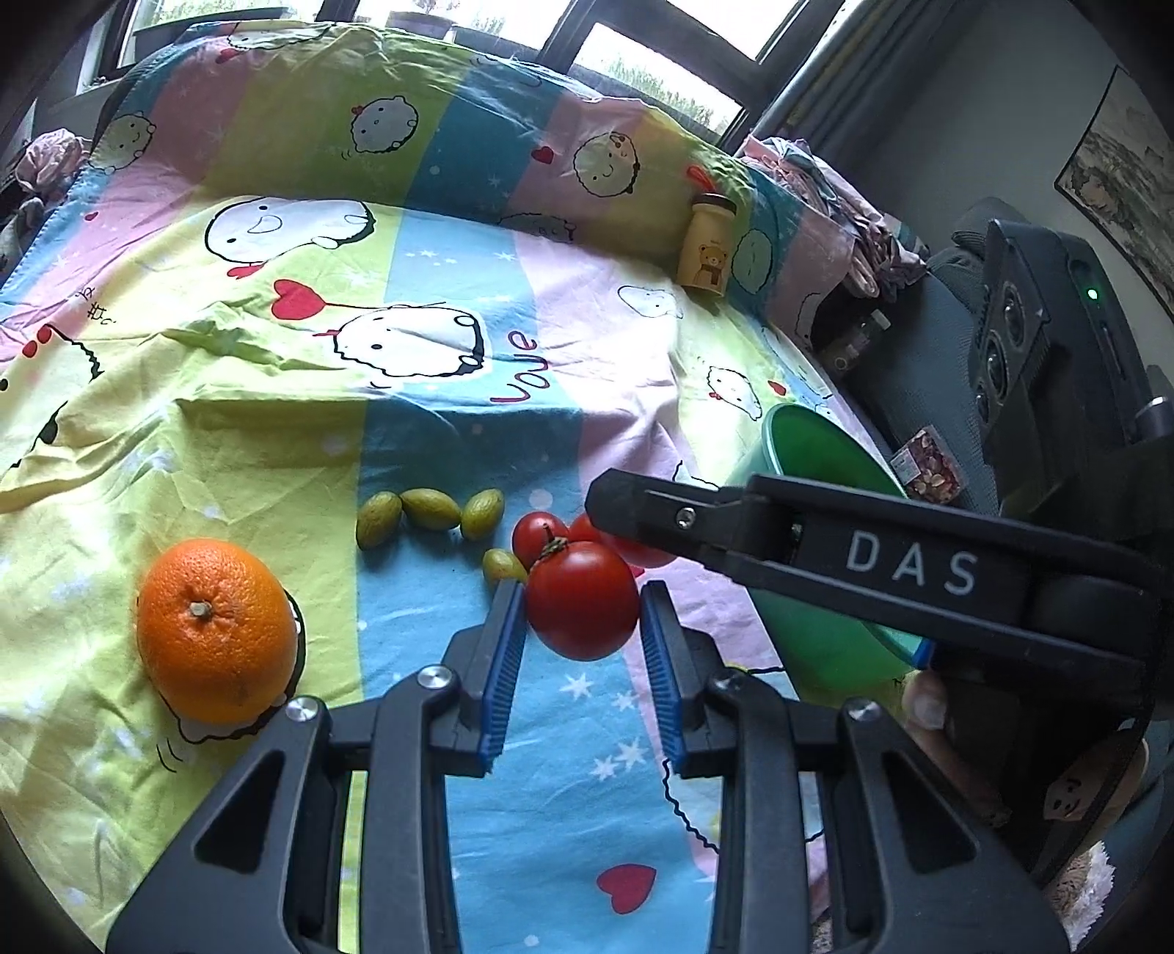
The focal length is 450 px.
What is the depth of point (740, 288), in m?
0.64
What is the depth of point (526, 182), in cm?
43.9
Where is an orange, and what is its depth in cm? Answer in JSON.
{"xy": [213, 627], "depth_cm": 9.4}
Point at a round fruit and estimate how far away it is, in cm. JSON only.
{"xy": [536, 528], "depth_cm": 20.6}
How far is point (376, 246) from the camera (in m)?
0.31
